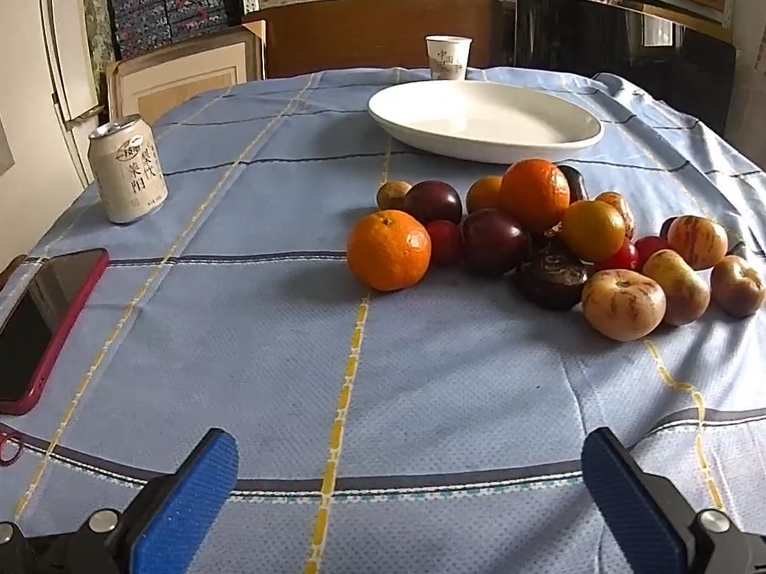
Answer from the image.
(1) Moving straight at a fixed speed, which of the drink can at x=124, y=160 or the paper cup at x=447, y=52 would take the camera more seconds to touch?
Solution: the paper cup
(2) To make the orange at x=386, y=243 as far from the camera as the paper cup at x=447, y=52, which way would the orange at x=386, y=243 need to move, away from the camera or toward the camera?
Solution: away from the camera
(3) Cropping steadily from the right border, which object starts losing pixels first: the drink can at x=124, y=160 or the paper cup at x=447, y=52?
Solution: the paper cup
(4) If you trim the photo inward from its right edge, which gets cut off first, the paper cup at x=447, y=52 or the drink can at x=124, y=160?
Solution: the paper cup
